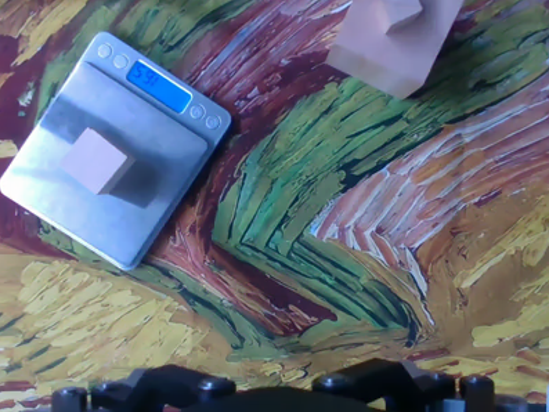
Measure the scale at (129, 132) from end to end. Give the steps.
Physical span ~ 12.5 cm
Edge pixels: (62, 231), (168, 73)
Apparent span = sqrt((168 - 62)**2 + (231 - 73)**2) = 190 px
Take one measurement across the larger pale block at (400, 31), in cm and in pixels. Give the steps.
Physical span ~ 5.7 cm
Edge pixels: (350, 7), (438, 50)
Apparent span = sqrt((438 - 350)**2 + (50 - 7)**2) = 98 px
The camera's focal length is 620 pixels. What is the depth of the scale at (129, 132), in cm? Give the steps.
Depth = focal length * physical span / apparent span = 620 * 12.5 / 190 = 40.8 cm
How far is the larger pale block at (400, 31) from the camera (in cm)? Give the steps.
Depth = focal length * physical span / apparent span = 620 * 5.7 / 98 = 36.1 cm
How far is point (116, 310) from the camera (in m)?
0.42
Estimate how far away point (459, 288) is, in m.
0.42
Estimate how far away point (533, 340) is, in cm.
42.4
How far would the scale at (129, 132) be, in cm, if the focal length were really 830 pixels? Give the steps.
Depth = focal length * physical span / apparent span = 830 * 12.5 / 190 = 54.6 cm
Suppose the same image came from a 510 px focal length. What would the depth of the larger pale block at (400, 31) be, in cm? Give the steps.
Depth = focal length * physical span / apparent span = 510 * 5.7 / 98 = 29.7 cm
